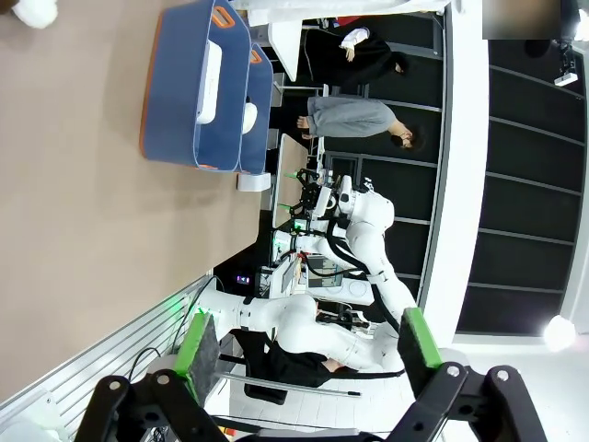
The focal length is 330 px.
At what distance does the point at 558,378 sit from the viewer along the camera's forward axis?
10.439 ft

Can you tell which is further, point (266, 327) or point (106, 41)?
point (266, 327)

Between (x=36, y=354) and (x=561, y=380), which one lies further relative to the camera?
(x=561, y=380)

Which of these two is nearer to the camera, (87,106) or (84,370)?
(87,106)

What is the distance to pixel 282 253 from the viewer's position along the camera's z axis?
2.28 metres

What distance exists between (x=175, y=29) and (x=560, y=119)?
17.048 feet

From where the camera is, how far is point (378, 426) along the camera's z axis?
287.7cm

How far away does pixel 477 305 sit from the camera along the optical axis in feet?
13.65

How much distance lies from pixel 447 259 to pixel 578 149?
2.69 meters

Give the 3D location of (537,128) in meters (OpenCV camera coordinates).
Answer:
(3.359, -1.348, 3.616)

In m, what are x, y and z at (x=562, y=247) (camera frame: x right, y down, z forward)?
(3.947, 0.312, 3.771)

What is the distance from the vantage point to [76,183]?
1.074 ft

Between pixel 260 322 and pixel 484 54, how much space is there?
4.54 metres

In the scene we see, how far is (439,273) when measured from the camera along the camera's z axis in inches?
163.15

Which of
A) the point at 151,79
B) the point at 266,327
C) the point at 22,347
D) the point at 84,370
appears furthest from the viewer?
the point at 266,327

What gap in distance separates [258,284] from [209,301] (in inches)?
47.64

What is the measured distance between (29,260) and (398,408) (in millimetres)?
3676

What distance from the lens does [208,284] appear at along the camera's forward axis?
112.1cm

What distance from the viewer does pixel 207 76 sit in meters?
0.46

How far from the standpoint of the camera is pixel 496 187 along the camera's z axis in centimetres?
388.4

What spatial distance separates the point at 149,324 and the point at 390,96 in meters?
4.27

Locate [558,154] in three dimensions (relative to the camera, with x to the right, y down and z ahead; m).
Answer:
(3.736, -1.015, 3.595)

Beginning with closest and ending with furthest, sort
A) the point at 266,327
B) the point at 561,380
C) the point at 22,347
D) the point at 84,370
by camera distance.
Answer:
1. the point at 22,347
2. the point at 84,370
3. the point at 266,327
4. the point at 561,380
